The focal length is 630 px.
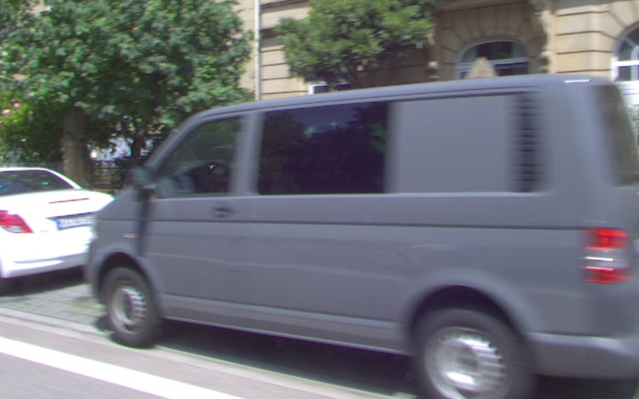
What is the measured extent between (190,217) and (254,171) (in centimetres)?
68

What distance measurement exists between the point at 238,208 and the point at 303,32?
31.1 ft

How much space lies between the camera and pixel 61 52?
11.7m

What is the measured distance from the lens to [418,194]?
3.74 metres

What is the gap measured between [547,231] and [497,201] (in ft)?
1.02

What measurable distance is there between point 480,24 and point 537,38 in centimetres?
137

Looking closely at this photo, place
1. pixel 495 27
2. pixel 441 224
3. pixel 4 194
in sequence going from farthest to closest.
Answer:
pixel 495 27
pixel 4 194
pixel 441 224

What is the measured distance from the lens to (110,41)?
11190mm

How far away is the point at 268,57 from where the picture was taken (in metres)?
17.6

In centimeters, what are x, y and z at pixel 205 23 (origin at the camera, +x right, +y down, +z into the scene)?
(-241, -358, 1316)

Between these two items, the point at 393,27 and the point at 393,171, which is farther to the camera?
the point at 393,27

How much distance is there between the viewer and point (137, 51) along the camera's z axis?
11.0 meters

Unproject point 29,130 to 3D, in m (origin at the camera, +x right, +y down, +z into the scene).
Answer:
(-6.51, -1.51, 14.34)

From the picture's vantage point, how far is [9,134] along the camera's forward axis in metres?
14.7

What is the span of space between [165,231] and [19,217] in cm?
320

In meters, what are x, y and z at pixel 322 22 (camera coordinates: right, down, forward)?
(0.08, -3.54, 12.85)

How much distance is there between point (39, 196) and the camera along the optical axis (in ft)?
25.1

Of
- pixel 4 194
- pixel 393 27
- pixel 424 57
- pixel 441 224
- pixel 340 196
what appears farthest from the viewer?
pixel 424 57

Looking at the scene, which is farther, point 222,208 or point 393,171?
point 222,208

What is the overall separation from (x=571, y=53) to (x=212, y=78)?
7.40m

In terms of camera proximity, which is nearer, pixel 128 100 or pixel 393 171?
pixel 393 171

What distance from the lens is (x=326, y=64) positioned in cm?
1236

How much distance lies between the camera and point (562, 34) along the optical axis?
12.8 meters
